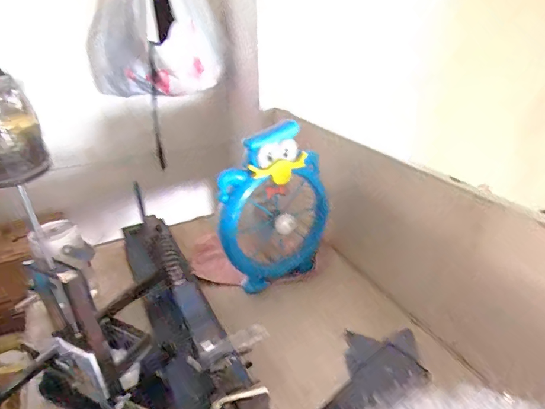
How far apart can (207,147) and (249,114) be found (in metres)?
0.21

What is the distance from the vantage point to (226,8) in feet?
3.76

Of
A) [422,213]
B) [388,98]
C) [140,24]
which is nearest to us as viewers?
[422,213]

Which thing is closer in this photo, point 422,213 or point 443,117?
point 422,213

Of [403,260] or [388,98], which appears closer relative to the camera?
[403,260]

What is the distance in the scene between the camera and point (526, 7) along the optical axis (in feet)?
5.29

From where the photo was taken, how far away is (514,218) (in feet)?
1.58

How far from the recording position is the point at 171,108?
115.4 centimetres

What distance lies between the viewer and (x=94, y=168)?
129.6 cm

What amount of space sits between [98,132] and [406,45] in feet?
4.03

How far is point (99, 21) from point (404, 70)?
1.24m

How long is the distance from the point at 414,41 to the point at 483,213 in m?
1.26

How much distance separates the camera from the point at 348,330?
2.167 feet

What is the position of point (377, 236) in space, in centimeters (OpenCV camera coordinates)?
(19.6, 5.9, 70.9)

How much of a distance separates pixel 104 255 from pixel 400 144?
1526 mm

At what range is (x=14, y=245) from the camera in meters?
1.00

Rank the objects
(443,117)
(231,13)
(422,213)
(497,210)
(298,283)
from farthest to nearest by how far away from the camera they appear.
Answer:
(443,117), (231,13), (298,283), (422,213), (497,210)

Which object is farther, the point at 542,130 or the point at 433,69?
the point at 542,130

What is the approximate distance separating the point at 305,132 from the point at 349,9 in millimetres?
728

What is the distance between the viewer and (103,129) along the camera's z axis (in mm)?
1221

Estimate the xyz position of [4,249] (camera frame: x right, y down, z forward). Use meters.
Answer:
(-0.712, 0.120, 1.004)

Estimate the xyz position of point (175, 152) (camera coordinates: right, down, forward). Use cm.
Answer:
(-35.6, -19.1, 138.0)

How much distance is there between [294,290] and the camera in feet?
2.47
